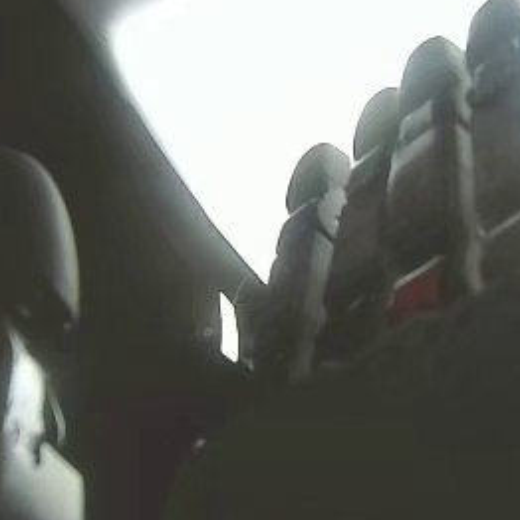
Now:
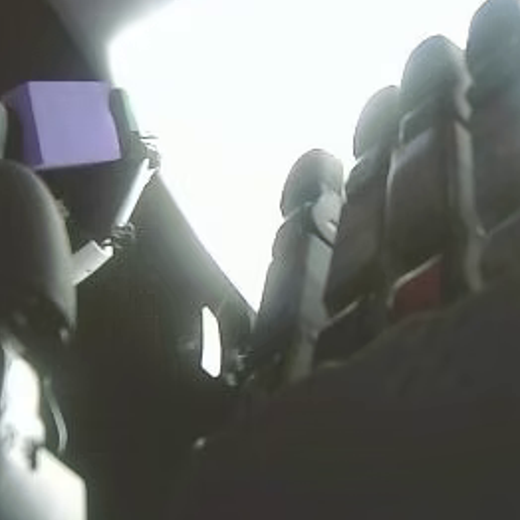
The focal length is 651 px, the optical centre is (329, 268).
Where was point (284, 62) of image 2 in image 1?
[288, 38]
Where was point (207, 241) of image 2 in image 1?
[220, 227]
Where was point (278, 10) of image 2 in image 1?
out of view
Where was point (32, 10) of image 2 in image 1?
out of view
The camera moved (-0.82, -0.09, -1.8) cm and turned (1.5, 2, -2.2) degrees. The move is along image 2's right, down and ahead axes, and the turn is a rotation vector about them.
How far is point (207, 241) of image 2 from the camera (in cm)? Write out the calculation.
Same point in image 1: (220, 227)
Lens distortion: small
Corrected for the turn = (220, 227) rotated by (-1.5, -2, 2.2) degrees = (198, 239)
Parallax in x = 198 - 207 = -9 px, too small to triangulate
Depth: about 83.1 cm
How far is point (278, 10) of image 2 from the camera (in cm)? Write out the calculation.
Same point in image 1: out of view, so can't triangulate
Depth: about 56.8 cm
